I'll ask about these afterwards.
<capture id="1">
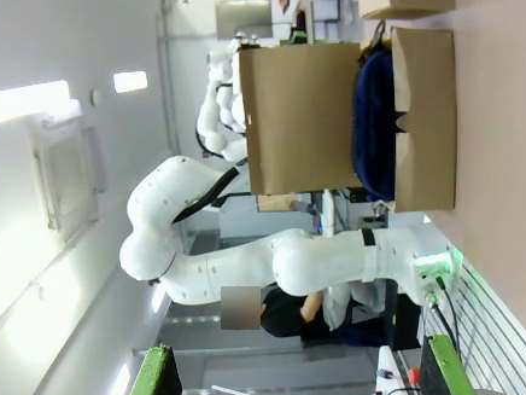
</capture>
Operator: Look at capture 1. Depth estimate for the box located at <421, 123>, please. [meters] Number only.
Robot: 0.53
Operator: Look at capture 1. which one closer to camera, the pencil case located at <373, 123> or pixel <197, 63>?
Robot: pencil case located at <373, 123>
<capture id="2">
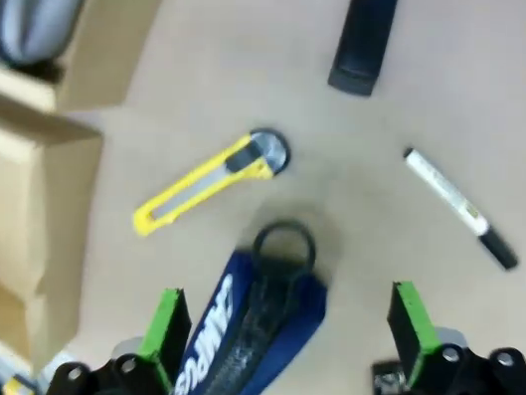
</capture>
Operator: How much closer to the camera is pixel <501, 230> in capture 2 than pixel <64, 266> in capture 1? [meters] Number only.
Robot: 2.38
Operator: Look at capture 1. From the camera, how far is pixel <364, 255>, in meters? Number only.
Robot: 0.90
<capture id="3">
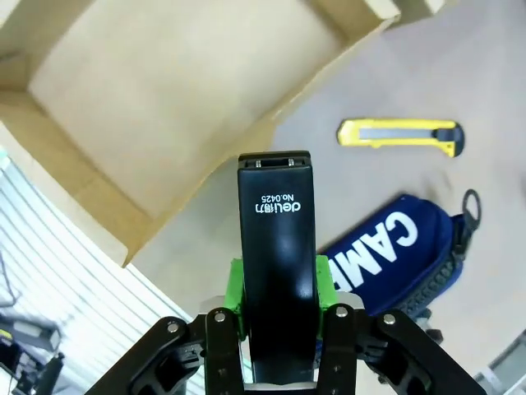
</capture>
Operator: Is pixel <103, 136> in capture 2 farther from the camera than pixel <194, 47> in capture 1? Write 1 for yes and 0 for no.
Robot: 0
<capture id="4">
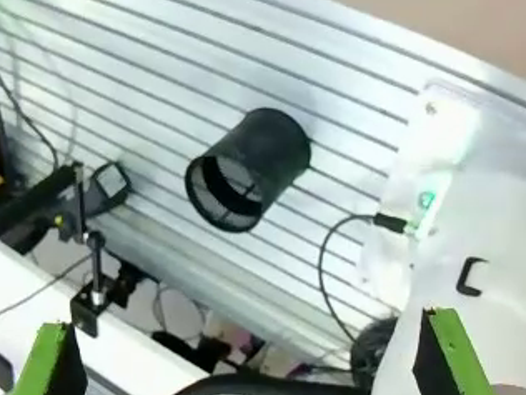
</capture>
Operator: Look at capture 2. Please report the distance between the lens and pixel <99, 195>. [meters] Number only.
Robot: 0.31
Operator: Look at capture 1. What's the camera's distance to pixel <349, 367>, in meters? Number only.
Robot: 4.31
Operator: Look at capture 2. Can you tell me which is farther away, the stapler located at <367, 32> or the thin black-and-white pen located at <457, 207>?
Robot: thin black-and-white pen
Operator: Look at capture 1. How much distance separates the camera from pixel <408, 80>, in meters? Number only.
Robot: 0.52
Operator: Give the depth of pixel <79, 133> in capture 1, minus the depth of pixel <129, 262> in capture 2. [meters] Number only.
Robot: 2.64
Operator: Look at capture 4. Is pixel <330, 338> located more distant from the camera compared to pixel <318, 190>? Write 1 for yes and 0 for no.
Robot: 1
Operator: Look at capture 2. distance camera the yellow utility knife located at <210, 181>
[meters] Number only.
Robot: 0.28
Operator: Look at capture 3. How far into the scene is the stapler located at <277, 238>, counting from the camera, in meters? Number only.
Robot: 0.11
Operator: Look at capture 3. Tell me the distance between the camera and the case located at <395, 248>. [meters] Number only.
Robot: 0.25
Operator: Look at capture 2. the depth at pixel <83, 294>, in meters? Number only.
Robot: 0.34
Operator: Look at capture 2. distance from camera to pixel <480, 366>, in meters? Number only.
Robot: 0.08
